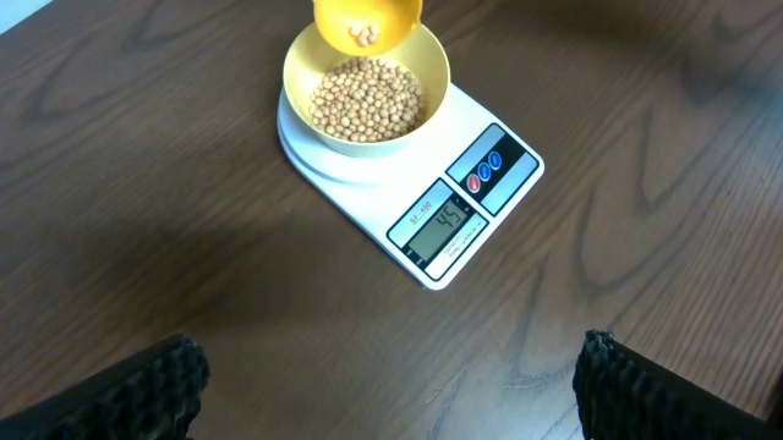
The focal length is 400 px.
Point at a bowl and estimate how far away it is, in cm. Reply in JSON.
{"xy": [313, 56], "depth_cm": 30.8}
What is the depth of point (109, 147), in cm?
34.6
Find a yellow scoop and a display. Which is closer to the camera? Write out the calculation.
Yellow scoop: pixel (355, 18), depth ~ 25.4 cm
Display: pixel (444, 224), depth ~ 31.6 cm
Comparison: 25.4 < 31.6
Closer: yellow scoop
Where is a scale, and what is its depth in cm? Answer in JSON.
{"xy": [431, 196], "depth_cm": 32.0}
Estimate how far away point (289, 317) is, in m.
0.30
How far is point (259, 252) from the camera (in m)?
0.32
